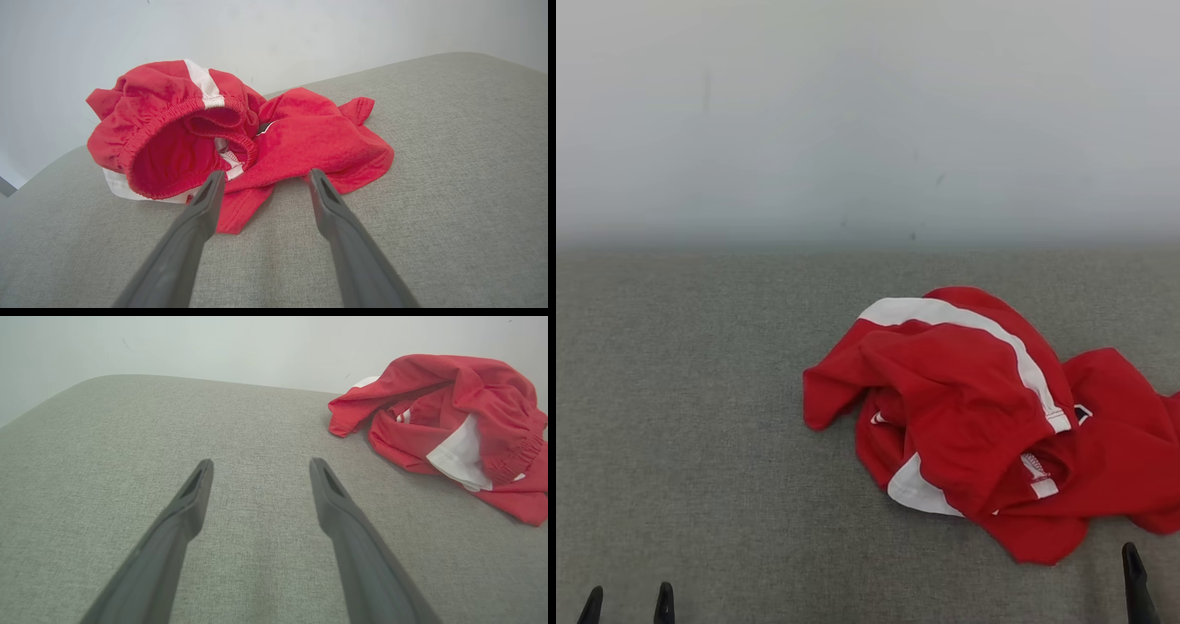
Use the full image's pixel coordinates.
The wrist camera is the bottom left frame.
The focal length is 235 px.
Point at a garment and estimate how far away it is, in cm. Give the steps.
Pixel: (456, 424)
Opposite edges: (440, 474), (491, 359)
Size in the image = sqrt((491 - 440)^2 + (474 - 359)^2) = 126 px
Actual size ≈ 12.9 cm
Depth = focal length * actual size / size in the image = 235 * 12.9 / 126 = 24.1 cm
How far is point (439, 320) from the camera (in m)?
0.57
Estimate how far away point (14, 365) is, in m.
0.63
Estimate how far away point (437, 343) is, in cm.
60.2
